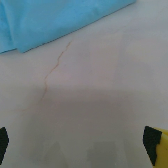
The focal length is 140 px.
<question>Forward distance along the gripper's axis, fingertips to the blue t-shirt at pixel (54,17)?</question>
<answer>Approximately 14.1 cm</answer>
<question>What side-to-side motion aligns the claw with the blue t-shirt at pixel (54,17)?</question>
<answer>2.7 cm left</answer>
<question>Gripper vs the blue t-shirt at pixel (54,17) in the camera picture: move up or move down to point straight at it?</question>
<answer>Up</answer>
